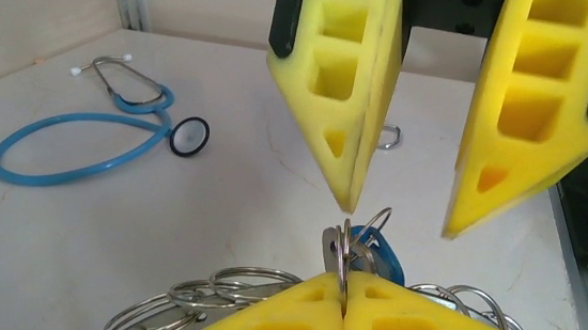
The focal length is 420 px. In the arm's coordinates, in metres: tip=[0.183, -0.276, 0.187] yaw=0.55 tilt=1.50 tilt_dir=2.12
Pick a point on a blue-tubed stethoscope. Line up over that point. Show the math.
Blue-tubed stethoscope: pixel (190, 137)
Where the gripper would land: below the image
Gap right in the image ~ -0.158 m
Gap up in the image ~ 0.326 m
Image right, in the arm's axes = (cos(yaw), sin(yaw)) = (cos(0.55), sin(0.55)) = (0.853, 0.523)
Image up, in the arm's axes = (-sin(yaw), cos(yaw)) = (-0.523, 0.853)
Move = gap right * image right + gap up * image up = -0.158 * (0.853, 0.523) + 0.326 * (-0.523, 0.853) = (-0.305, 0.195) m
Target = tip + move = (0.183, -0.276) + (-0.305, 0.195) = (-0.122, -0.081) m
Length of the move = sqrt((-0.305)**2 + 0.195**2) = 0.362 m
Lined up to begin with (within 0.02 m)? 0.362 >= 0.02, so no
